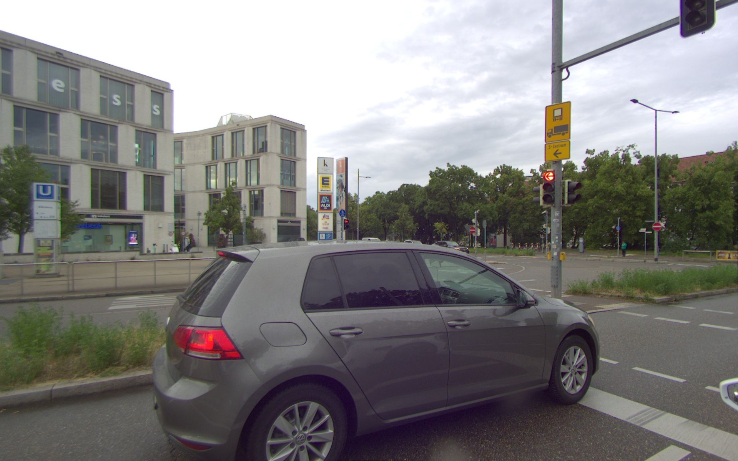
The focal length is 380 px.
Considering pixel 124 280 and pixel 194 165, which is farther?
pixel 194 165

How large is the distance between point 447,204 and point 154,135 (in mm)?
42889

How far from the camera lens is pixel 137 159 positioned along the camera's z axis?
39.1m

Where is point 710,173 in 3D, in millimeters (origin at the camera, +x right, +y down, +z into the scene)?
(36183, -6172, 40390)

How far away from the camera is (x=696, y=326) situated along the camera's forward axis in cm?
655

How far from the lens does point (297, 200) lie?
52.1 m

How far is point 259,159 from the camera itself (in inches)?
1925

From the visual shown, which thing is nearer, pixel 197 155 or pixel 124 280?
pixel 124 280

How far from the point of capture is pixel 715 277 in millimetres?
12191

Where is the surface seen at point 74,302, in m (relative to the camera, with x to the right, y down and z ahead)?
(-7.62, 1.71, 9.70)

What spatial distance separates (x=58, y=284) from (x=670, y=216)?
62034 mm

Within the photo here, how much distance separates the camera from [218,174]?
52.9m

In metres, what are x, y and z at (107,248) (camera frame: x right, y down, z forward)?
(-16.44, 0.89, 23.53)

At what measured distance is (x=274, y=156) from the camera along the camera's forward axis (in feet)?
160

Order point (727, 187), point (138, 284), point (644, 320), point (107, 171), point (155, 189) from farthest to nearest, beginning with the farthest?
point (727, 187)
point (155, 189)
point (107, 171)
point (138, 284)
point (644, 320)

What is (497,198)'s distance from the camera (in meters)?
62.0

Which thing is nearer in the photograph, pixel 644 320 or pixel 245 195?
pixel 644 320

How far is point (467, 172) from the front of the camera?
6169 cm

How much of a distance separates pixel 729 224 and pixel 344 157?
46.7 metres

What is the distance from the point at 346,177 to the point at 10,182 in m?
25.7

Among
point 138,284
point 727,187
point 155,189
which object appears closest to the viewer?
point 138,284

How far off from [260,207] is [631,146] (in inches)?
1913

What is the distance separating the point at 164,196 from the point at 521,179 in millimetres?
59528
